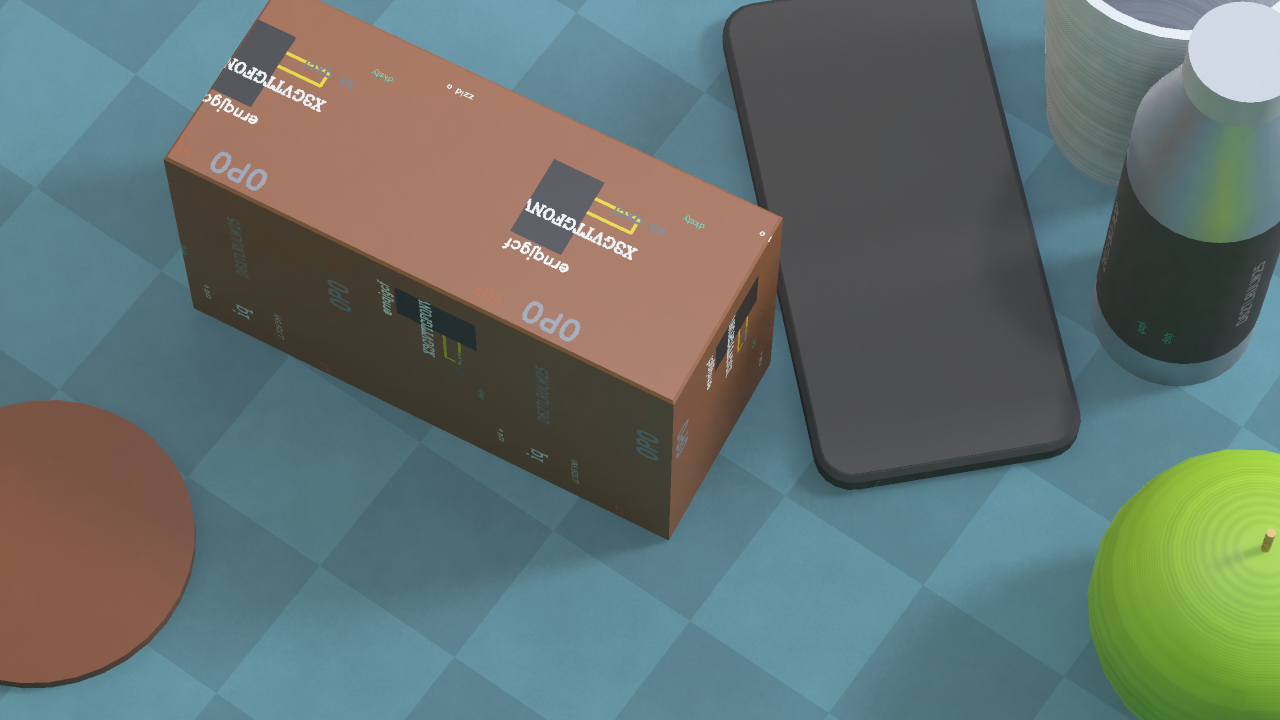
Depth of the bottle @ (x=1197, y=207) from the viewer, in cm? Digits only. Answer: 107.4
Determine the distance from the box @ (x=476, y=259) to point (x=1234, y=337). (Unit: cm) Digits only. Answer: 22.4
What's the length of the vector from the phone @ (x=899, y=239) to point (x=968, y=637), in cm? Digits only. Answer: 12.3
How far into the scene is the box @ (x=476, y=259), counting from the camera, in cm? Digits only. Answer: 108.2
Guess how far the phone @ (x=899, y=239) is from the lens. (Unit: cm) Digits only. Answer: 118.0
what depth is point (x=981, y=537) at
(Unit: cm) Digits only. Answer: 114.8
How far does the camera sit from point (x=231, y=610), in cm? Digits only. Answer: 113.6
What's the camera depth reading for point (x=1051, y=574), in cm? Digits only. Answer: 114.3
